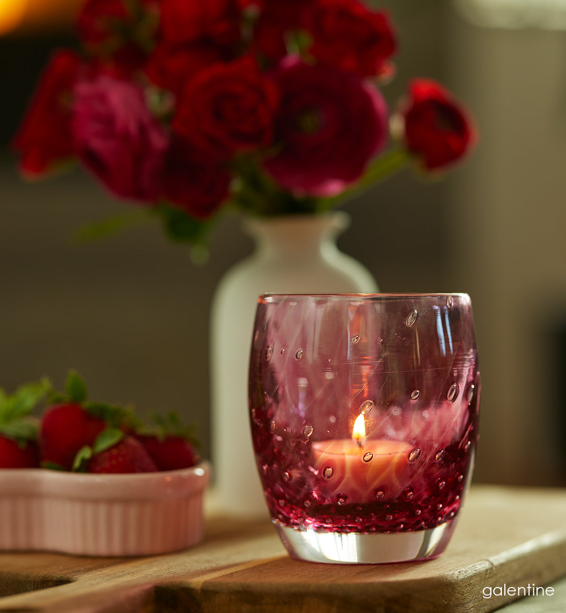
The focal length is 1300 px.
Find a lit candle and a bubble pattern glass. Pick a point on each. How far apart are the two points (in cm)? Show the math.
Lit candle: at (361, 466), depth ≈ 45.9 cm
Bubble pattern glass: at (365, 420), depth ≈ 46.0 cm
Offset across the image ≈ 1.6 cm
Depth offset = 46.0 − 45.9 = 0.1 cm
Distance = √(offset across the image² + depth offset²) = √(1.6² + 0.1²) = 1.6 cm
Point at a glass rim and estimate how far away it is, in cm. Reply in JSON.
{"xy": [365, 295], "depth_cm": 46.1}
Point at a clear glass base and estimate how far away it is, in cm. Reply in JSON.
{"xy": [365, 544], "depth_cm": 46.7}
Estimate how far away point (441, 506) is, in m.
0.473
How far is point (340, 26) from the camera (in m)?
0.594
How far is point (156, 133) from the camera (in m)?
0.602
